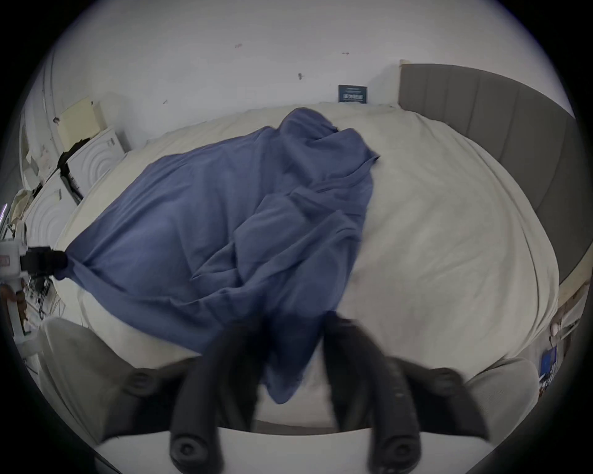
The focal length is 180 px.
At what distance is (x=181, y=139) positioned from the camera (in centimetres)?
57.9

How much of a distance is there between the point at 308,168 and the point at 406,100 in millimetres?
908

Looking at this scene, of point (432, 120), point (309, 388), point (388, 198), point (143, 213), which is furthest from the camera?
point (432, 120)

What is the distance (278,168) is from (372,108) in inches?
28.64

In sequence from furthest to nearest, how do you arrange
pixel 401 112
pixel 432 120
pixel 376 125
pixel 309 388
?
pixel 401 112
pixel 432 120
pixel 376 125
pixel 309 388

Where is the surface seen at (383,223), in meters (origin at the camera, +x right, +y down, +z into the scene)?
(0.101, -0.016, 0.187)

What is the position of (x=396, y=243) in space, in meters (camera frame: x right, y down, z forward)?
(0.107, 0.006, 0.170)

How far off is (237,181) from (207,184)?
0.056 metres

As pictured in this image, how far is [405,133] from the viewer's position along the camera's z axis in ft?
1.170

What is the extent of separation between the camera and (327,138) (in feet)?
0.943

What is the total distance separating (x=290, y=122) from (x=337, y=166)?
154mm

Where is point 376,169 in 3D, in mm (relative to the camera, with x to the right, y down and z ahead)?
(130, -111, 256)

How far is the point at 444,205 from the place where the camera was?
0.193m

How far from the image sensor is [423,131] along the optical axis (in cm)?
36.6

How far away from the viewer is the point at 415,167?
0.836 ft

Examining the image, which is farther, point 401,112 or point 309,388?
point 401,112

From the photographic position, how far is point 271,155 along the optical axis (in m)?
0.270

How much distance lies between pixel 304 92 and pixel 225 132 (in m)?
0.685

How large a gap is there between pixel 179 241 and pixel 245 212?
9.4 centimetres

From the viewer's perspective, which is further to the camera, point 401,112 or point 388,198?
point 401,112

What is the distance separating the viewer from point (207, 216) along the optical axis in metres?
0.212

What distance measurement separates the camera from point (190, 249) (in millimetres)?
182

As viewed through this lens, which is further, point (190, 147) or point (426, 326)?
point (190, 147)
